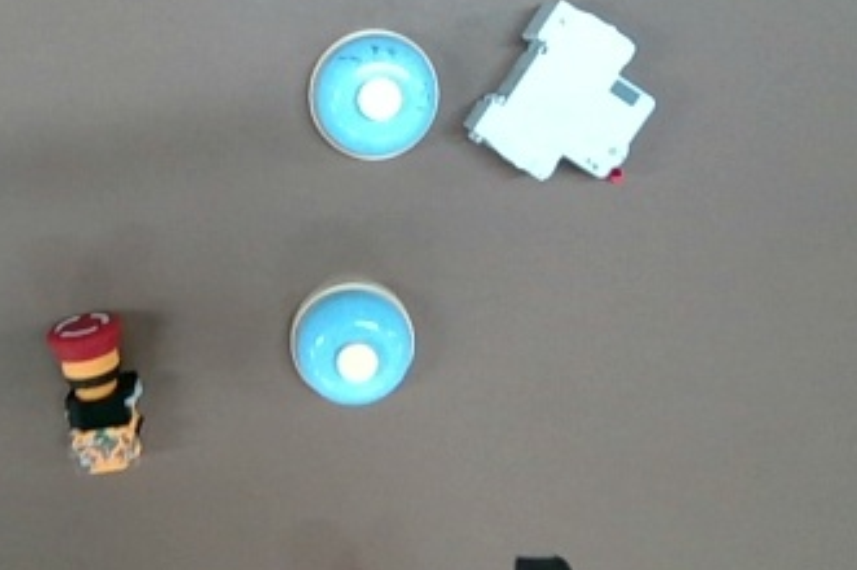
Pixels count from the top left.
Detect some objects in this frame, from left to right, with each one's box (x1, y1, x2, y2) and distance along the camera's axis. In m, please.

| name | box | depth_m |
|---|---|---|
| blue plastic object | [290, 282, 414, 407] | 0.488 |
| blue plastic object | [308, 28, 440, 161] | 0.466 |
| white circuit breaker | [466, 0, 655, 181] | 0.470 |

